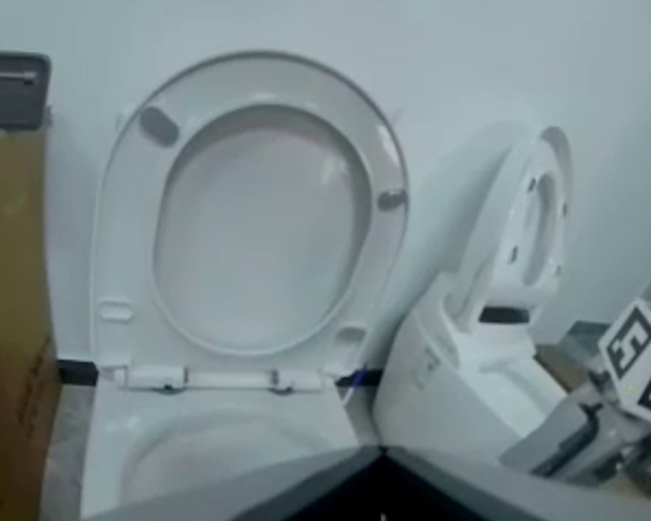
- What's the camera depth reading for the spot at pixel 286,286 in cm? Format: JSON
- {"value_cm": 42.5}
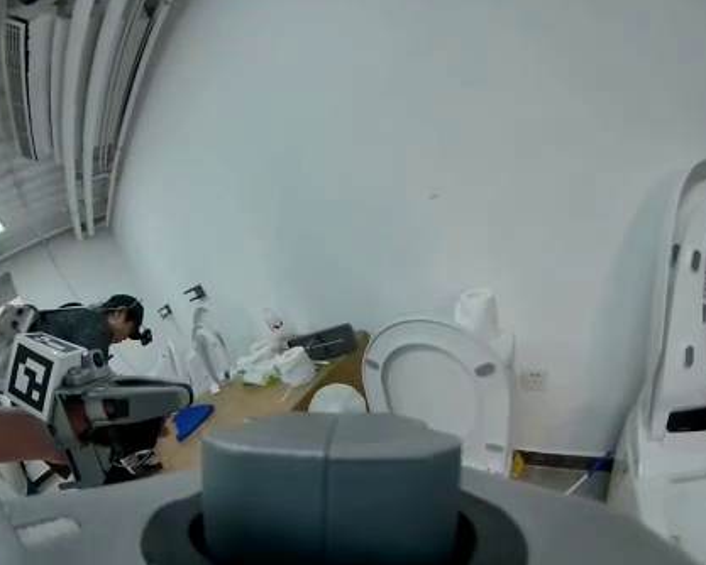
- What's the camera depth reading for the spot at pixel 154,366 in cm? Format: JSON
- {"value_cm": 246.6}
